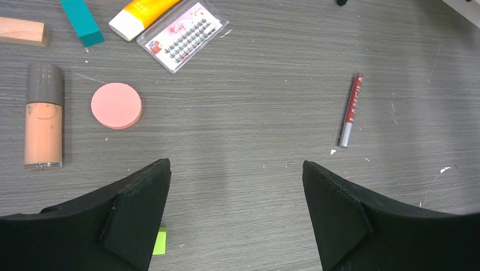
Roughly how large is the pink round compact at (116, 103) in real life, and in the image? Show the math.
True size ≈ 5.6 cm
Edges: (116, 82), (116, 129)
Size in pixels = 129 − 82 = 47 px
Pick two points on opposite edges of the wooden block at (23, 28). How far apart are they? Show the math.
True size ≈ 2.8 cm
Edges: (22, 44), (25, 20)
Size in pixels = √((25 − 22)² + (44 − 20)²) = 24 px
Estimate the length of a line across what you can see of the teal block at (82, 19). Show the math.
True size ≈ 2.5 cm
Edges: (72, 25), (92, 15)
Size in pixels = √((92 − 72)² + (25 − 15)²) = 22 px
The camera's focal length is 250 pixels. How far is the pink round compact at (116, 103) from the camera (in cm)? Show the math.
Distance = focal length × true size ÷ size in pixels = 250 × 5.6 ÷ 47 = 29.8 cm
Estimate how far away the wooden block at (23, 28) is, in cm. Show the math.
Distance = focal length × true size ÷ size in pixels = 250 × 2.8 ÷ 24 = 29.2 cm
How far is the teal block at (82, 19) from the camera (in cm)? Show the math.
Distance = focal length × true size ÷ size in pixels = 250 × 2.5 ÷ 22 = 28.4 cm
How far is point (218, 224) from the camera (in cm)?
31.2
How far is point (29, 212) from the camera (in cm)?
26.1
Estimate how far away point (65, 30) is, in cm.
30.1
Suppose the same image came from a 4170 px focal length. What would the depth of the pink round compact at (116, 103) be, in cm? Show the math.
Distance = focal length × true size ÷ size in pixels = 4170 × 5.6 ÷ 47 = 496.9 cm
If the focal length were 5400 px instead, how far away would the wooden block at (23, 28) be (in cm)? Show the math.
Distance = focal length × true size ÷ size in pixels = 5400 × 2.8 ÷ 24 = 630.0 cm
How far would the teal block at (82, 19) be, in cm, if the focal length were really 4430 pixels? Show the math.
Distance = focal length × true size ÷ size in pixels = 4430 × 2.5 ÷ 22 = 503.4 cm
